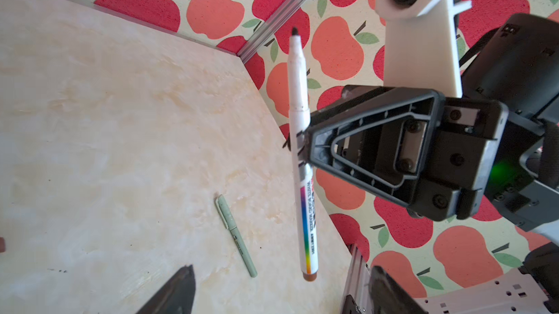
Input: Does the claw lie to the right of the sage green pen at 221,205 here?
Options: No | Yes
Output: Yes
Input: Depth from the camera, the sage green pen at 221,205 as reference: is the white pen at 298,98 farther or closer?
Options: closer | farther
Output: closer
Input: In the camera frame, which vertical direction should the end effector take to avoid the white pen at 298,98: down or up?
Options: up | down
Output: down
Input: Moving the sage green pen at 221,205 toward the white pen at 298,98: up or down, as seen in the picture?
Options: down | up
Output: up
